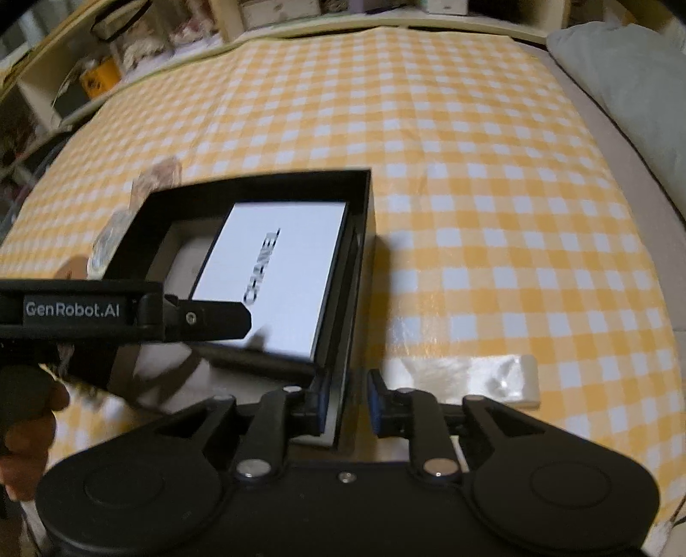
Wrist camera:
Q1. Which is at a greater distance from the camera, pixel [480, 245] or pixel [375, 143]?
A1. pixel [375, 143]

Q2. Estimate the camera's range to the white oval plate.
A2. white oval plate not found

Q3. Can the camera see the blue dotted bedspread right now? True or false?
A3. false

Q4. Checking: how far is pixel [544, 64] from my camera right now?
A4. approx. 375 mm

